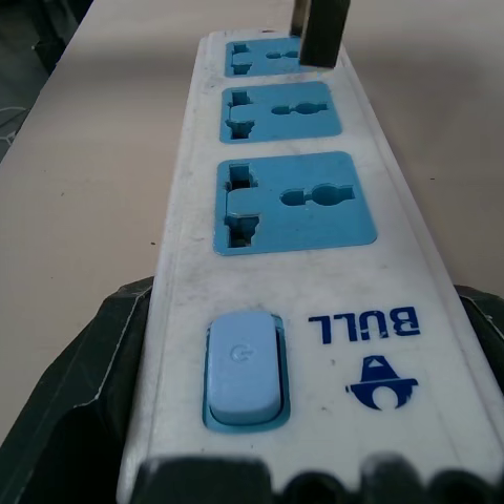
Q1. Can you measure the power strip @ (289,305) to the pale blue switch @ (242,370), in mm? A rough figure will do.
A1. 15 mm.

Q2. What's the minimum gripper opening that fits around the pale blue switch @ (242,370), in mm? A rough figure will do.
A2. 11 mm.

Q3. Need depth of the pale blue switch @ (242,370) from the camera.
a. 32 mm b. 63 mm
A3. b.

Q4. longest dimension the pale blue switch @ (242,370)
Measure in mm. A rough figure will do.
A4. 17 mm.

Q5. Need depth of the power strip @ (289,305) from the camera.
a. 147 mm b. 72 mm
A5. b.

